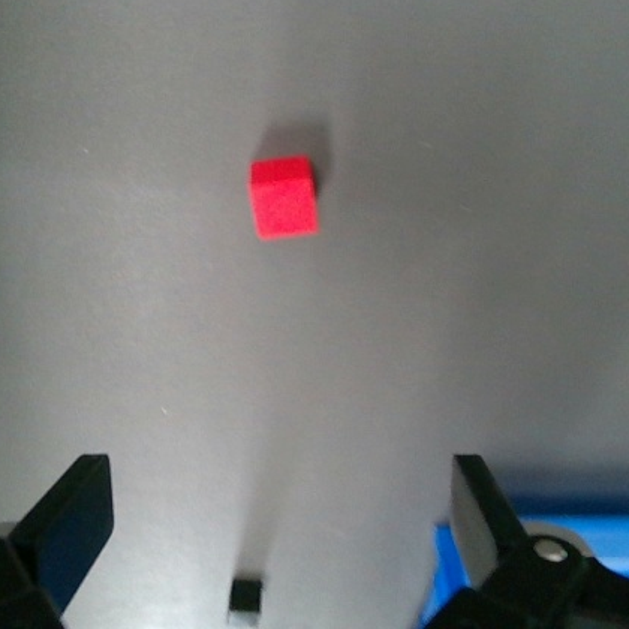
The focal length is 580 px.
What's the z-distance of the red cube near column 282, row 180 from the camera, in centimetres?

It's 32 centimetres away.

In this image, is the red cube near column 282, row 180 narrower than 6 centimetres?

Yes

